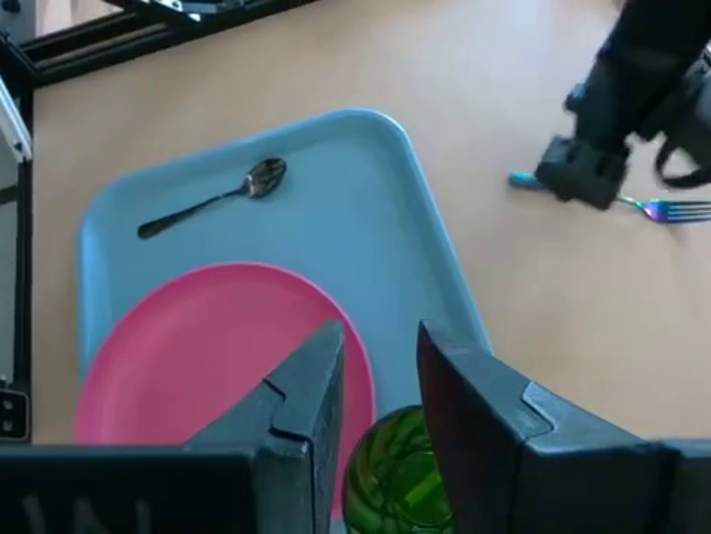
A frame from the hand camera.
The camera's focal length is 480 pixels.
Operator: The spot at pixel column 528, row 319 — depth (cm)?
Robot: 42.5 cm
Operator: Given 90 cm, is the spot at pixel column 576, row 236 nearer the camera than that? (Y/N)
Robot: Y
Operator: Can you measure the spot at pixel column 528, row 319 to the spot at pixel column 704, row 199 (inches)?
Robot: 8.2 in
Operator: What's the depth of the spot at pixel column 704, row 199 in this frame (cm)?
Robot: 45.3 cm
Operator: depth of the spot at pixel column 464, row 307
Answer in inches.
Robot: 16.4 in
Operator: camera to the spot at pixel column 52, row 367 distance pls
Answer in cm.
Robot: 45.3 cm
